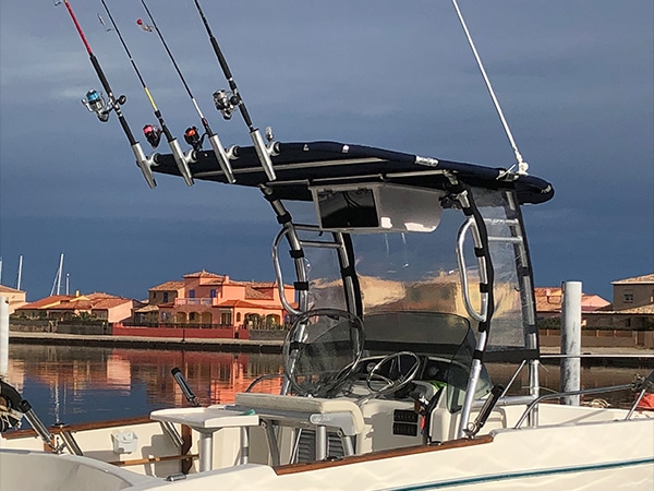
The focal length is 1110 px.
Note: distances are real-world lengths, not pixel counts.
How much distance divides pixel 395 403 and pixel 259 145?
6.24 feet

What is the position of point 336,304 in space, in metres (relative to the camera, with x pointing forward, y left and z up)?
(7.93, -0.07, -0.42)

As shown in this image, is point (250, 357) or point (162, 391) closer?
point (162, 391)

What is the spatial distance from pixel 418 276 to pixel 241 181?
1339 millimetres

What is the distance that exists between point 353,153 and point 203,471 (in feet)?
5.96

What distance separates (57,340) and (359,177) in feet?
212

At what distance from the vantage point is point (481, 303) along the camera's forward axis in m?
6.47

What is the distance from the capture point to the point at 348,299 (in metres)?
7.91

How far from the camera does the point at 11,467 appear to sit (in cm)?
534

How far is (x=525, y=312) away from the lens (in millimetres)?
6914

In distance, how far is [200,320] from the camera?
213 feet

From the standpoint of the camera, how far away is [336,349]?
7.33m

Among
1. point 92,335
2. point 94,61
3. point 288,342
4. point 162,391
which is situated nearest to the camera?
point 94,61

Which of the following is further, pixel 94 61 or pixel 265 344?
pixel 265 344

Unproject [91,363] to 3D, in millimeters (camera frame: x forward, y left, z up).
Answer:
(53000, 11261, -5644)

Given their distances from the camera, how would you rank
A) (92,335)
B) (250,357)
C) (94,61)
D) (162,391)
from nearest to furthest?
1. (94,61)
2. (162,391)
3. (250,357)
4. (92,335)

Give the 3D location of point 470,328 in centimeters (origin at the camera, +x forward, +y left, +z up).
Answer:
(700, -90, -53)

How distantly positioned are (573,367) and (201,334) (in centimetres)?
5459

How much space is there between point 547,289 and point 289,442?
2260 inches

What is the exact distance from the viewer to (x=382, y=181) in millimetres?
6777

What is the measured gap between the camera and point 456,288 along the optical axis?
284 inches

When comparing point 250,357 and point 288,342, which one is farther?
point 250,357

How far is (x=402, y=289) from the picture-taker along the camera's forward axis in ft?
24.7
